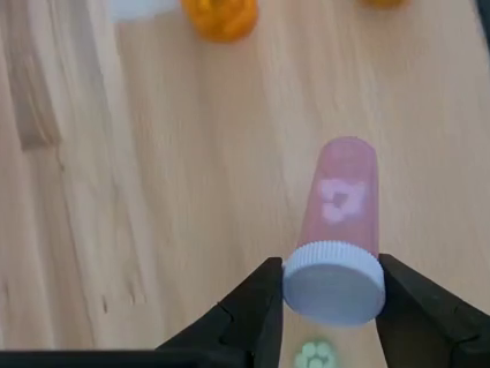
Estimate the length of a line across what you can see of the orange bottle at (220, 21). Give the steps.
True size ~ 3.4 cm
Opposite edges: (190, 21), (255, 21)
Apparent size = 255 - 190 = 65 px
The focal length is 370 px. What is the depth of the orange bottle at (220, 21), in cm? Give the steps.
Distance from the camera = focal length * true size / apparent size = 370 * 3.4 / 65 = 19.4 cm
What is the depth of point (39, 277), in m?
0.33
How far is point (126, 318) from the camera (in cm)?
32.9
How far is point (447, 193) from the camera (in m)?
0.19
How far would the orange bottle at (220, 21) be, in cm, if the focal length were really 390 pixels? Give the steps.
Distance from the camera = focal length * true size / apparent size = 390 * 3.4 / 65 = 20.4 cm
